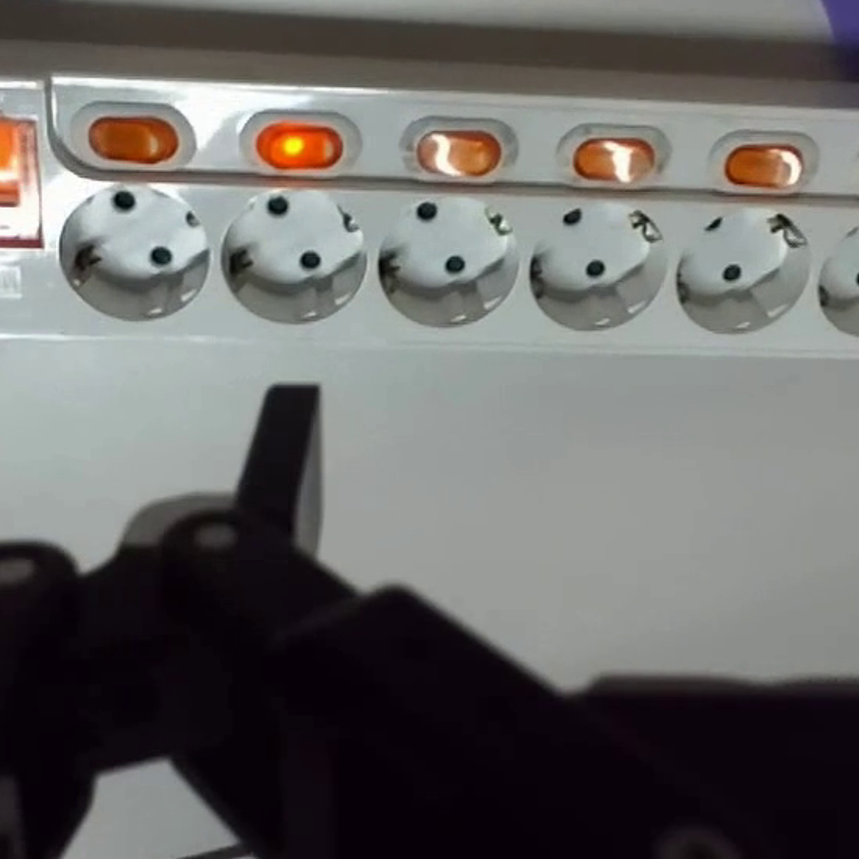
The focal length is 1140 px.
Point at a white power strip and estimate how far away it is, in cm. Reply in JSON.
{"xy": [91, 190], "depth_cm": 29.4}
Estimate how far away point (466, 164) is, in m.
0.304
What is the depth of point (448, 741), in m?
0.081
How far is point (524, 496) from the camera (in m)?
0.400
